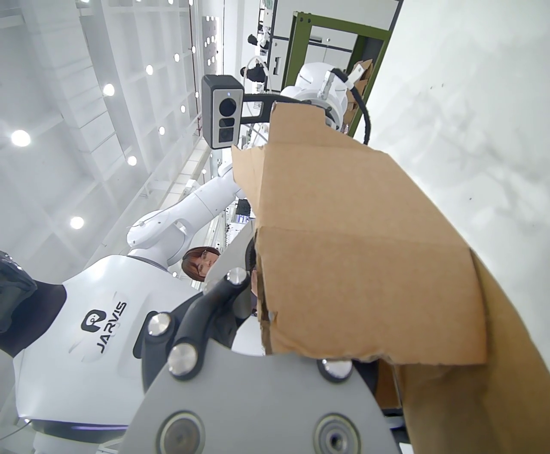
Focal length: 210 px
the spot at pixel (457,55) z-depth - 24 centimeters.
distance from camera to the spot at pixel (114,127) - 454 centimeters.
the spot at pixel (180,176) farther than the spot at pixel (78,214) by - 227 centimeters.
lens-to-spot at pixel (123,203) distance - 481 centimeters.
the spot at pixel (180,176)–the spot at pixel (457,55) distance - 674 centimeters.
